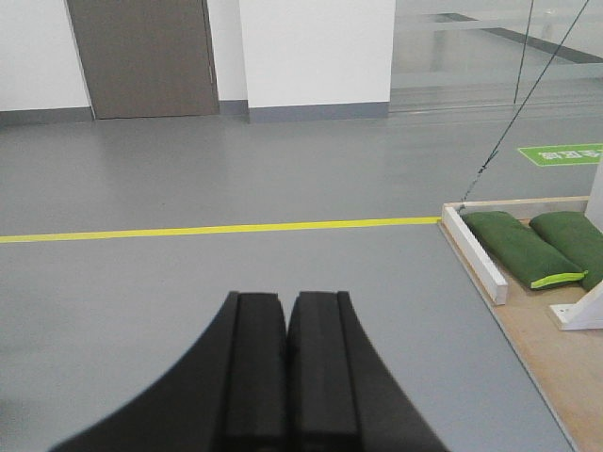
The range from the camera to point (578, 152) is 96.1 inches.
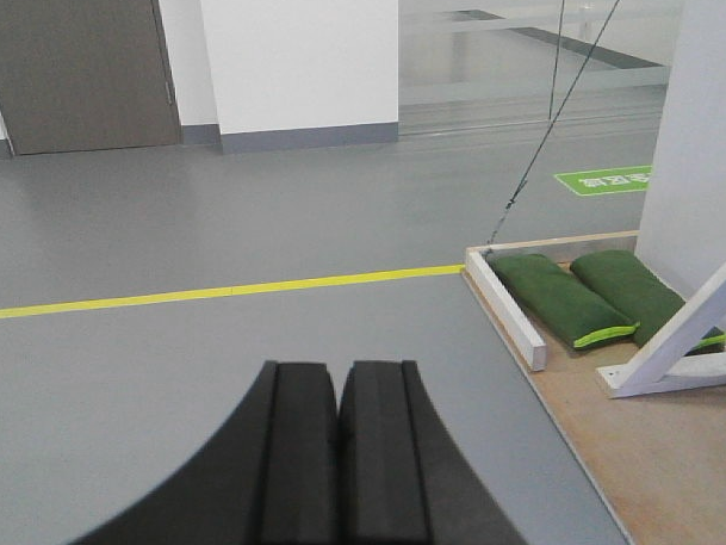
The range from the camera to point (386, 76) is 117.4 inches.
